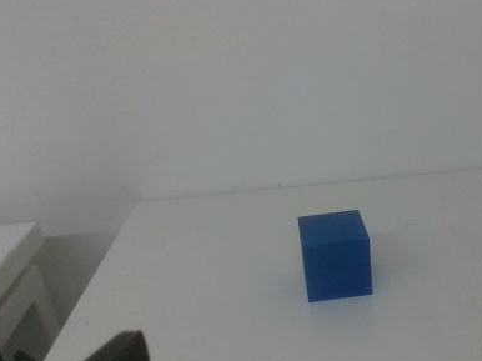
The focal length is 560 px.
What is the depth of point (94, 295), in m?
0.48
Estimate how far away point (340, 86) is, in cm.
59.5
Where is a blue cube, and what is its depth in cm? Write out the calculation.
Position in the image: (335, 256)
Opposite edges: (331, 212), (342, 298)
Apparent size = √((342 - 331)² + (298 - 212)²) = 87 px
Actual size ≈ 6.8 cm
Distance from the camera = focal length · actual size / apparent size = 560 · 6.8 / 87 = 43.8 cm
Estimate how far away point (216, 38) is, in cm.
56.9
